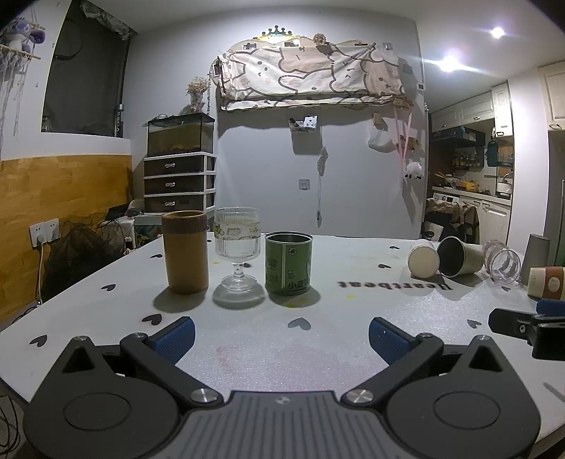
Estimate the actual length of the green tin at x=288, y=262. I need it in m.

0.108 m

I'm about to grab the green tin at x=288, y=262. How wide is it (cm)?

7.1 cm

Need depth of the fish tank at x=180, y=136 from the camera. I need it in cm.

110.5 cm

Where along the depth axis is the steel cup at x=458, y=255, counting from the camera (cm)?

43.7 cm

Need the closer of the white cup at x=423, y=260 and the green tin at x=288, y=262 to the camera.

the green tin

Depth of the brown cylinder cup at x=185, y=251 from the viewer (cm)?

37.1 cm

